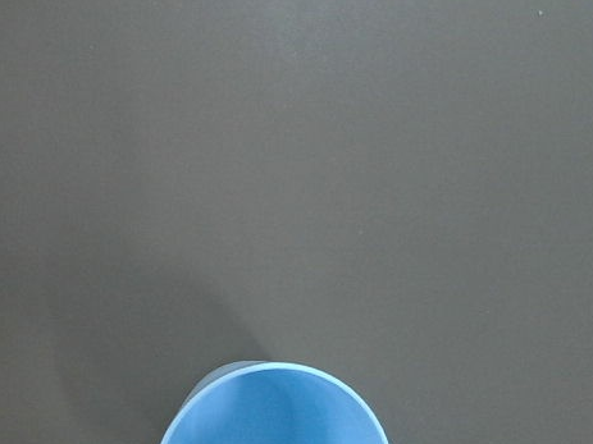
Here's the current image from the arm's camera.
Between the surface at <16, 248> and the surface at <474, 192>, the one more in the foreground is the surface at <16, 248>.
Between the surface at <450, 101> and the surface at <292, 416>, the one more in the foreground is the surface at <292, 416>.
The camera sees the surface at <424, 15> at a depth of 30.1cm.
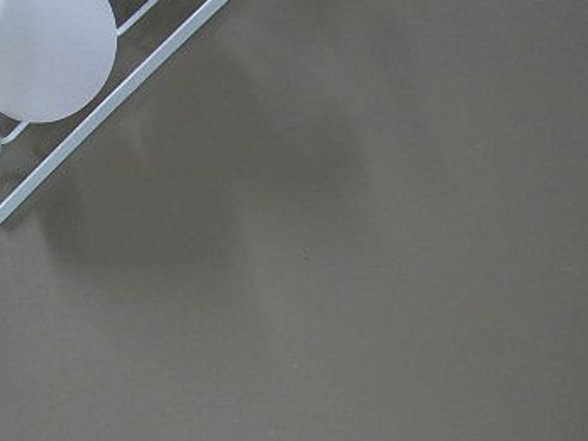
The camera sees the surface at <558, 236> at a depth of 40.7cm.
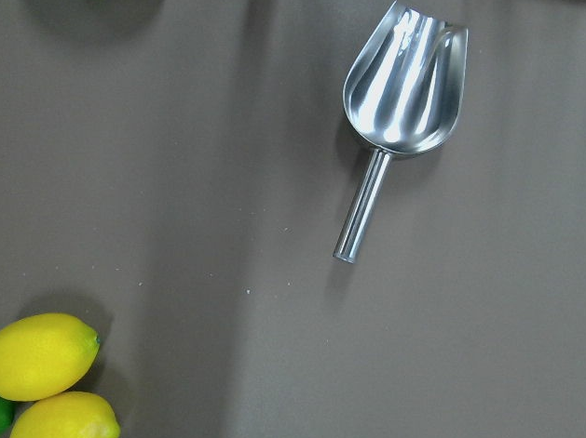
The camera sees the surface at <514, 29> at a depth of 38.9cm.
